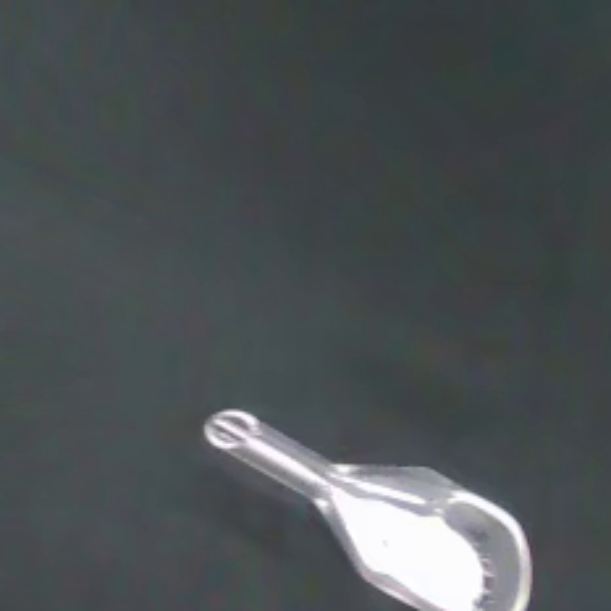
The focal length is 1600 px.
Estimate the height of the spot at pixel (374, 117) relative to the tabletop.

About 0 mm.

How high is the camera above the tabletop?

About 370 mm.

